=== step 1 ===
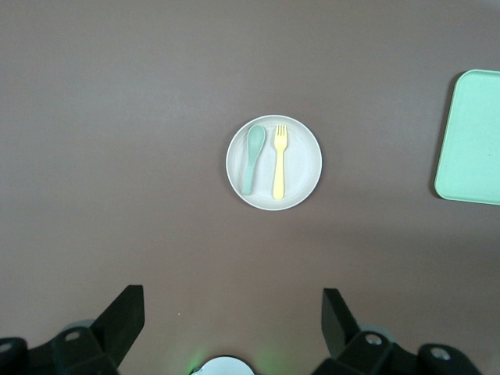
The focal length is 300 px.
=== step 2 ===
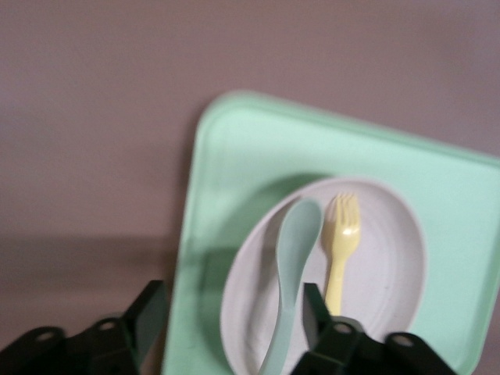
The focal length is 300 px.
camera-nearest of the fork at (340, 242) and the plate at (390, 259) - The fork
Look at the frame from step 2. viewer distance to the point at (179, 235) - 0.225 m
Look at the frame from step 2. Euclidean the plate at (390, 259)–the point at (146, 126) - 0.243 m
